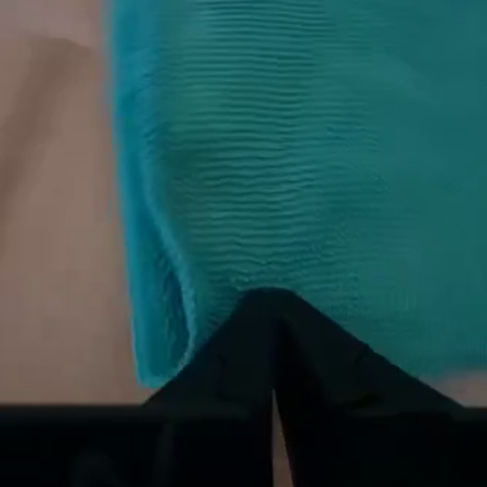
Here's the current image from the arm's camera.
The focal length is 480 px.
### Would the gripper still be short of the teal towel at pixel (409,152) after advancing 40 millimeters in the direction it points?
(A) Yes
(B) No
(B) No

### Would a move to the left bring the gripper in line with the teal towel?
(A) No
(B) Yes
(A) No

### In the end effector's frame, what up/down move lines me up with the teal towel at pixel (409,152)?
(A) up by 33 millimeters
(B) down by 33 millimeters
(A) up by 33 millimeters

